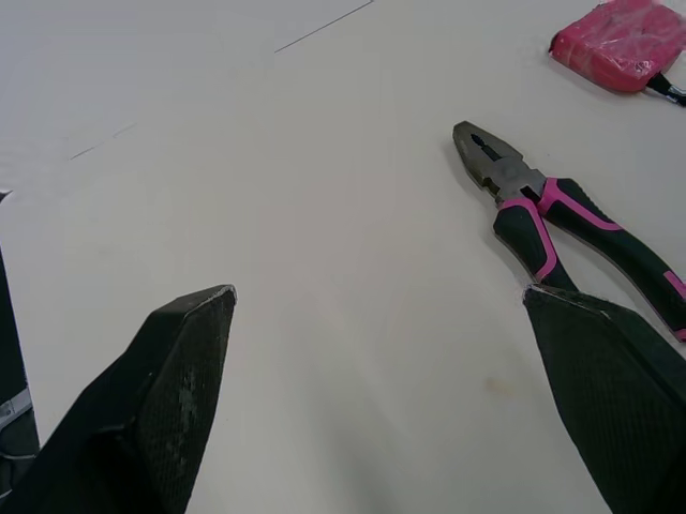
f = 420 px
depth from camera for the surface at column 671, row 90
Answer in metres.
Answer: 0.238m
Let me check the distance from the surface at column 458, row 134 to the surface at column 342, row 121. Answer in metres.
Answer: 0.075m
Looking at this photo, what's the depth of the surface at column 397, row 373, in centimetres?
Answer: 19.9cm
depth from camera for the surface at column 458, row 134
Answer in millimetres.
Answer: 244mm
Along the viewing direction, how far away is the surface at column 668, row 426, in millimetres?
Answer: 59mm
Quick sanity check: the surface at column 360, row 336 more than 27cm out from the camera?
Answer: no
